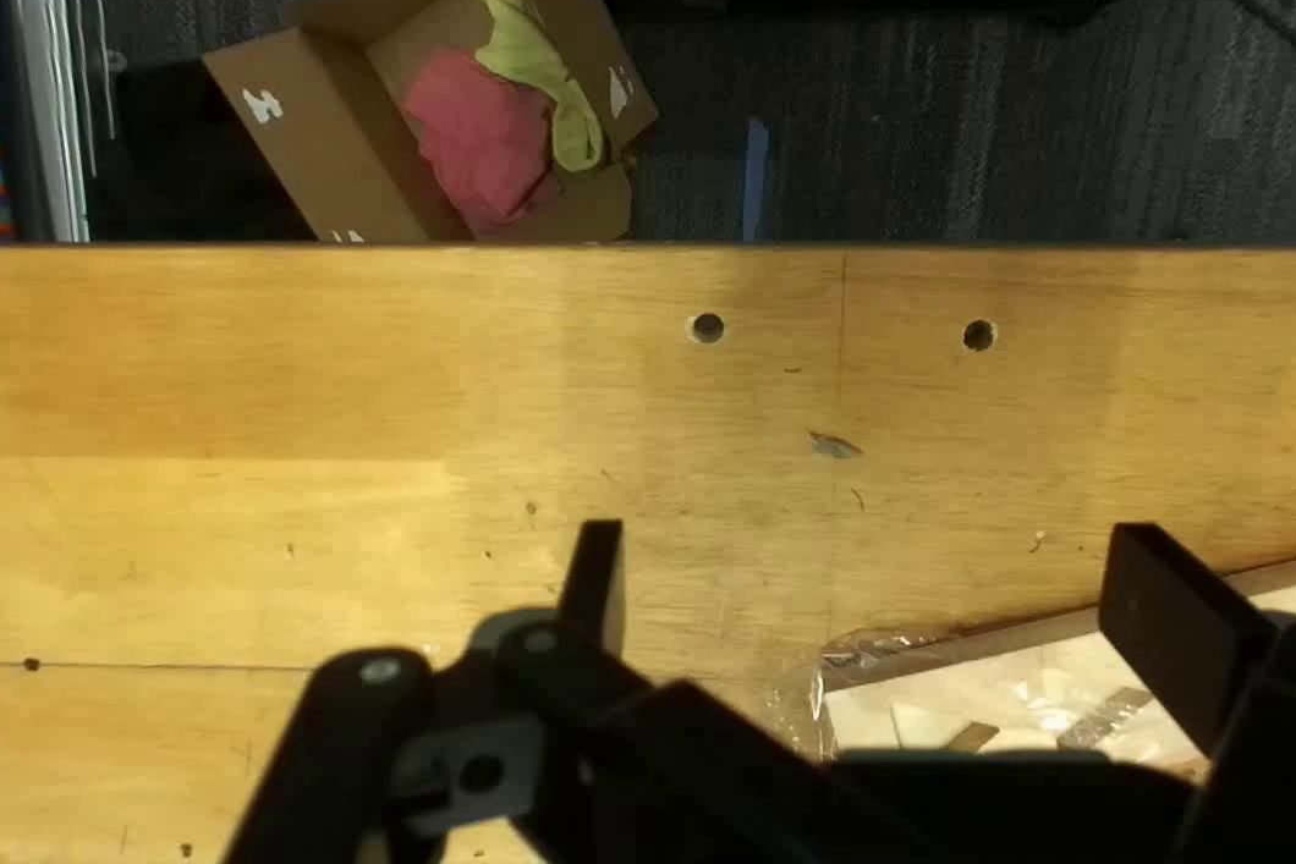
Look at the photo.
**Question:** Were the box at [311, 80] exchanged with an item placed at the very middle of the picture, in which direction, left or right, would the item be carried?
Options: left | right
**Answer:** left

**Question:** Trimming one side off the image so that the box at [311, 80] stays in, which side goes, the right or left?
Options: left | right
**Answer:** right

